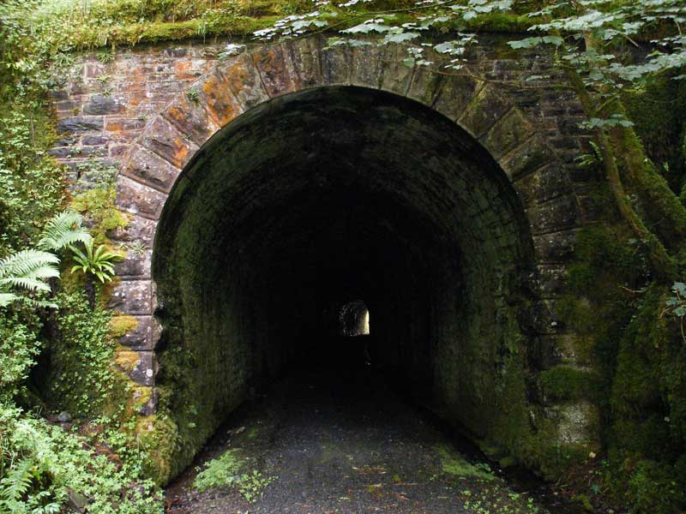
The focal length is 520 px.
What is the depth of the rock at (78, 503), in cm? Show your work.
Edges: (69, 490), (85, 513)
Real span ≈ 21.2 cm
Span in the image = √((85 - 69)² + (513 - 490)²) = 28 px
Distance from the camera = focal length × real span / span in the image = 520 × 21.2 / 28 = 393.7 cm
